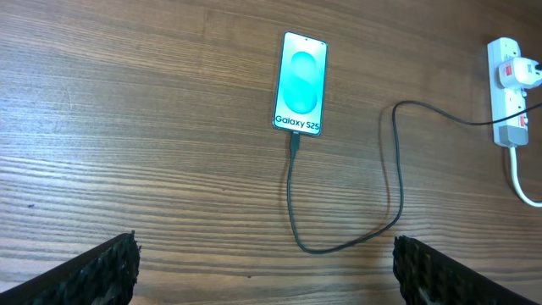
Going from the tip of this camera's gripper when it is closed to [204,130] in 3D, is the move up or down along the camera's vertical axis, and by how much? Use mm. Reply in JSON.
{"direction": "up", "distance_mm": 63}

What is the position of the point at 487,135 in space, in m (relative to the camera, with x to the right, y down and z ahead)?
(0.394, -0.032, 0.495)

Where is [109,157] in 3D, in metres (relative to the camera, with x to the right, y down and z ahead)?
(-0.184, 0.004, 0.310)

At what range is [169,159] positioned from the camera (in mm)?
329

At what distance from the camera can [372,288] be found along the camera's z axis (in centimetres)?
38.3

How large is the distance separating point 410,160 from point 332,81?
0.177 m

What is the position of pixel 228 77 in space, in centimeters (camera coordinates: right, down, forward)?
(-5.8, -10.1, 36.6)

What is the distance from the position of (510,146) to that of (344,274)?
1.302ft

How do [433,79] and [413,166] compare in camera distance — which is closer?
[413,166]

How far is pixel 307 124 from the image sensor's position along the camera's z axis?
1.249 ft

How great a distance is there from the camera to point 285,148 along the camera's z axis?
0.375 meters

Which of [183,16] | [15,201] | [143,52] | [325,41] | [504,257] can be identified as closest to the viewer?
[15,201]

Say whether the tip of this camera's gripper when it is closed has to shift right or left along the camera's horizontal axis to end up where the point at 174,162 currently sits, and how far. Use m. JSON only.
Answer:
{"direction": "left", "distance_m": 0.115}

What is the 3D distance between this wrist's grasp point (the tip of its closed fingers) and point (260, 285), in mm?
277

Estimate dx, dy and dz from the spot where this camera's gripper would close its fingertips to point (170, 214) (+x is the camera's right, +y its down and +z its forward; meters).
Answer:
(-0.117, 0.038, 0.225)

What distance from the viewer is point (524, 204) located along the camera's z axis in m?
0.498

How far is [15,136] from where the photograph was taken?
0.940ft

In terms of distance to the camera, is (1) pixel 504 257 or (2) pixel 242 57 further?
(1) pixel 504 257

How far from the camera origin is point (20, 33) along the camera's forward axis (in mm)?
302

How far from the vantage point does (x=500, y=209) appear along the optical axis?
1.569 ft

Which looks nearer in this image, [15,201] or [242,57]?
[15,201]

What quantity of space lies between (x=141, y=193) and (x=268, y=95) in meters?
0.203

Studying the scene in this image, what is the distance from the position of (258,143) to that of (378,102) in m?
0.211

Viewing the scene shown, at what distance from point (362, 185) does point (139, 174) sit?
0.301 meters

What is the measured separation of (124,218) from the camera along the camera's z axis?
12.04 inches

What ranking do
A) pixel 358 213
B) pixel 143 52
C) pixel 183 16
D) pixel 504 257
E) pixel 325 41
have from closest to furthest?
1. pixel 143 52
2. pixel 183 16
3. pixel 358 213
4. pixel 325 41
5. pixel 504 257

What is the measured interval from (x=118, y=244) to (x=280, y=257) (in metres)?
0.294
